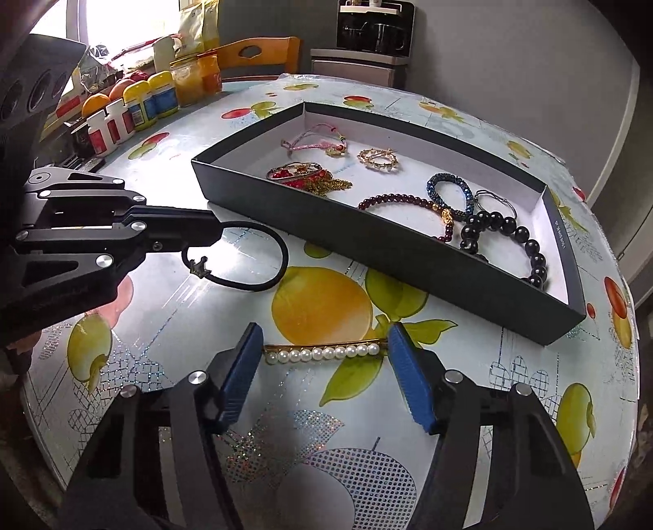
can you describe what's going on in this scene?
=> a robot workspace is set up on a round table with a fruit-patterned cover, where a dark-edged tray holds several bracelets. one gripper on the left is holding a thin black bracelet, while a row of pearls on a gold bar sits near the blue-tipped jaws in front. bottles, jars and some fruit are at the far side of the table, with a wooden chair and a coffee machine behind.
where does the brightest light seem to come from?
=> a window at the top left
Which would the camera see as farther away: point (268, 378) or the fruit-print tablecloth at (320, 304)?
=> the fruit-print tablecloth at (320, 304)
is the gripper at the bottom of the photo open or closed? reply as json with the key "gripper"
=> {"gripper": "open"}
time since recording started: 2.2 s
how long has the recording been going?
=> 2.2 s
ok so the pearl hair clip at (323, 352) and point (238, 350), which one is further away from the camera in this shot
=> the pearl hair clip at (323, 352)
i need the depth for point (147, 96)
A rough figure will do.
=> 324 mm
